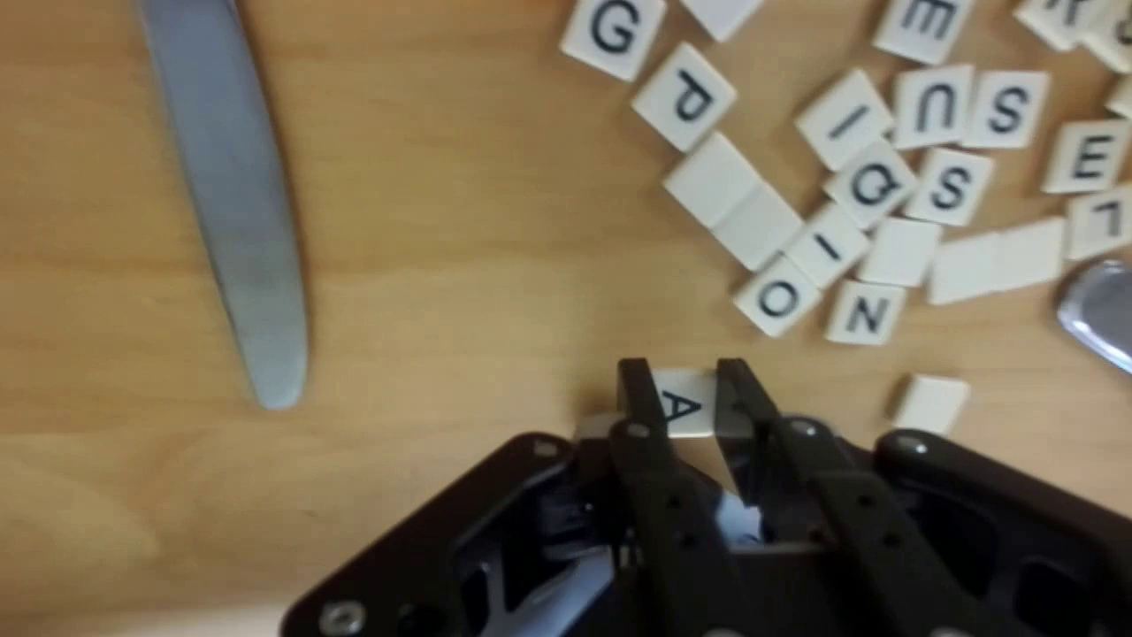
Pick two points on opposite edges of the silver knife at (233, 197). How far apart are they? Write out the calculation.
Real span ≈ 2.4 cm
Edge pixels: (194, 209), (288, 183)
Span in pixels = sqrt((288 - 194)^2 + (209 - 183)^2) = 98 px
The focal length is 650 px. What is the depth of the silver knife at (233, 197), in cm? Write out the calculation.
Distance = focal length * real span / span in pixels = 650 * 2.4 / 98 = 15.9 cm
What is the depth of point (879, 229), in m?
0.174
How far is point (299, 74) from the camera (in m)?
0.148
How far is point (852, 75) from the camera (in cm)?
15.5
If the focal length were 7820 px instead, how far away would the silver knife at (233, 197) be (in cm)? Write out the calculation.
Distance = focal length * real span / span in pixels = 7820 * 2.4 / 98 = 191.5 cm
